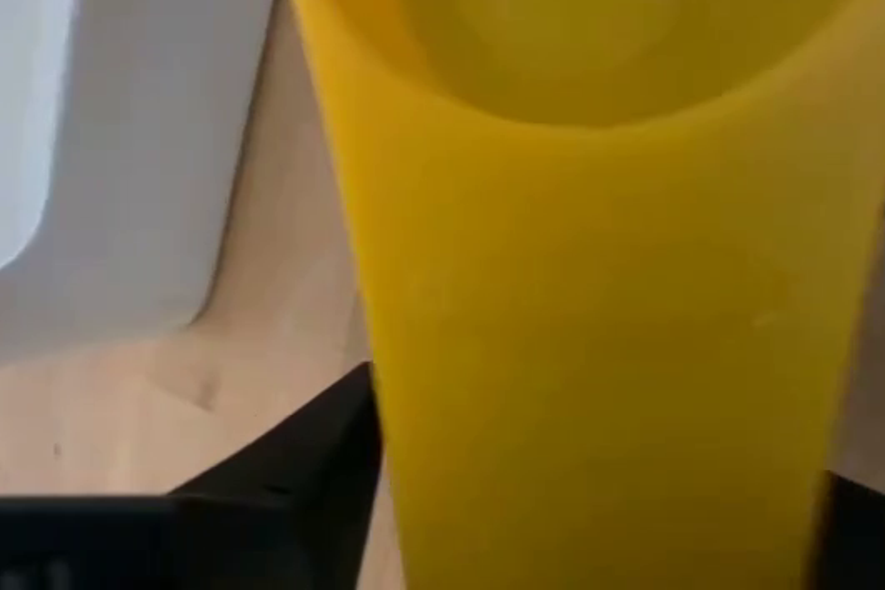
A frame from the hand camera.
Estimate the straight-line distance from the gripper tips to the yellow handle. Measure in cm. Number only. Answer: 7.1
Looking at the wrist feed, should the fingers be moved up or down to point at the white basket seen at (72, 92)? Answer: up
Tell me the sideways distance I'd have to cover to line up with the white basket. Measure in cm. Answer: left by 8.8
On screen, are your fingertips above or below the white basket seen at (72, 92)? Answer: below
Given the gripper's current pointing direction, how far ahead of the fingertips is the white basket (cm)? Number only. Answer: 2.8
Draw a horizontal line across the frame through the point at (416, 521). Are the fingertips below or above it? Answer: above
